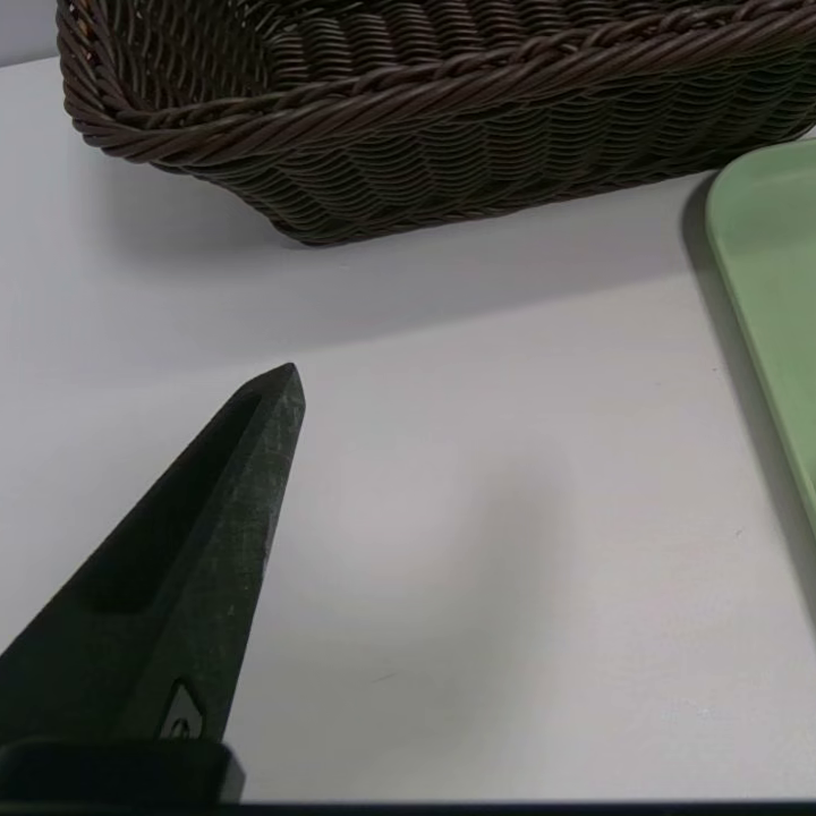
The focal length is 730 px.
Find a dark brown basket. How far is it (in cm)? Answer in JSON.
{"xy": [382, 115], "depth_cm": 20.9}
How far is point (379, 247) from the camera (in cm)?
31.2
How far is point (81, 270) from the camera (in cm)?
32.2
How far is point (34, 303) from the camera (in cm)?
31.7
